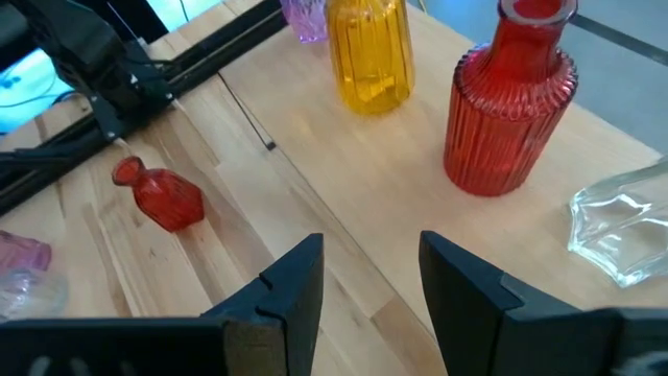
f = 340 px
1. Now determine: pixel <452, 172> or pixel <28, 232>, which is farther from the camera?
Pixel <28, 232>
2. I need to know: is pixel <100, 62> nearer the camera than pixel <382, 209> is?
No
3. Which of these two is further from the camera: pixel <611, 263>, pixel <81, 48>?
Pixel <81, 48>
